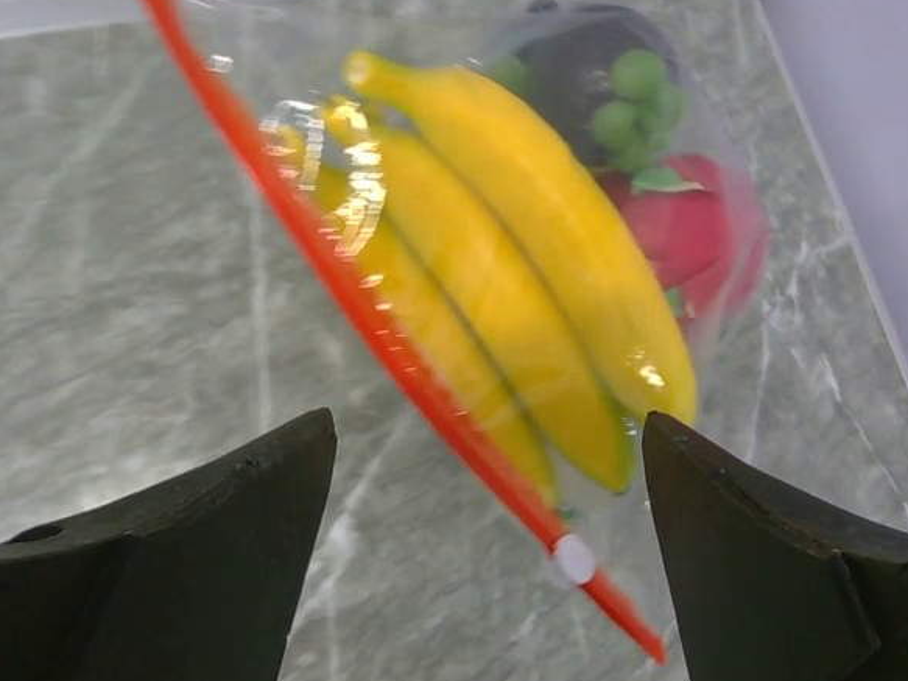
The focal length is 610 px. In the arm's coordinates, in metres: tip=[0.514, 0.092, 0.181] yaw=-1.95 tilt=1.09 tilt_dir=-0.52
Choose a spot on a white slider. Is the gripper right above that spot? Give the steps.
White slider: pixel (573, 557)
Spot straight below the gripper: (452, 438)
Error right in the image ≈ 0.040 m
Error up in the image ≈ -0.037 m
Image right, in the arm's axes = (cos(yaw), sin(yaw)) = (cos(-1.95), sin(-1.95)) = (-0.370, -0.929)
Image up, in the arm's axes = (-sin(yaw), cos(yaw)) = (0.929, -0.370)
Move = error right · image right + error up · image up = 0.040 · (-0.370, -0.929) + (-0.037) · (0.929, -0.370) = (-0.049, -0.023) m
Target = tip + move = (0.514, 0.092) + (-0.049, -0.023) = (0.465, 0.069) m
Distance to move = √((-0.049)² + (-0.023)²) = 0.054 m
Lined up (within 0.02 m)? 0.054 ≥ 0.02, so no
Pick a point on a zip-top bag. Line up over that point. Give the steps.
Zip-top bag: pixel (464, 217)
Spot straight below the gripper: (452, 438)
Error right in the image ≈ 0.005 m
Error up in the image ≈ 0.080 m
Image right, in the arm's axes = (cos(yaw), sin(yaw)) = (cos(-1.95), sin(-1.95)) = (-0.370, -0.929)
Image up, in the arm's axes = (-sin(yaw), cos(yaw)) = (0.929, -0.370)
Move = error right · image right + error up · image up = 0.005 · (-0.370, -0.929) + 0.080 · (0.929, -0.370) = (0.072, -0.034) m
Target = tip + move = (0.514, 0.092) + (0.072, -0.034) = (0.586, 0.058) m
Distance to move = √(0.072² + (-0.034)²) = 0.080 m
Lined up before the move (within 0.02 m)? 0.080 ≥ 0.02, so no
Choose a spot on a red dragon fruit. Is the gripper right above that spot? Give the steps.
Red dragon fruit: pixel (698, 229)
Spot straight below the gripper: (452, 438)
Error right in the image ≈ 0.111 m
Error up in the image ≈ 0.093 m
Image right, in the arm's axes = (cos(yaw), sin(yaw)) = (cos(-1.95), sin(-1.95)) = (-0.370, -0.929)
Image up, in the arm's axes = (-sin(yaw), cos(yaw)) = (0.929, -0.370)
Move = error right · image right + error up · image up = 0.111 · (-0.370, -0.929) + 0.093 · (0.929, -0.370) = (0.045, -0.138) m
Target = tip + move = (0.514, 0.092) + (0.045, -0.138) = (0.559, -0.046) m
Distance to move = √(0.045² + (-0.138)²) = 0.145 m
Lined up (within 0.02 m)? 0.145 ≥ 0.02, so no
